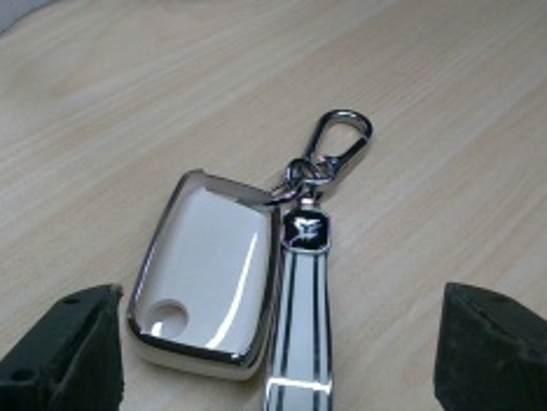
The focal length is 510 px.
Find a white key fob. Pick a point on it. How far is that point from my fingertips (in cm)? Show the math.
Where the fingertips would meet: at (284, 314), depth ≈ 11.4 cm
White key fob: at (204, 286), depth ≈ 15.4 cm
Ahead = object depth - fingertip depth = 15.4 - 11.4 = 4.0 cm
Right of the fingertips ≈ -2.1 cm
Down from the fingertips ≈ -0.6 cm
Straight-line distance = √(ahead² + right² + down²) = √(4.0² + (-2.1)² + (-0.6)²) = 4.6 cm
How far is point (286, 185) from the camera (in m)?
0.18
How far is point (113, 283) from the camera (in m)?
0.17
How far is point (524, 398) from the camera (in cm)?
7.3
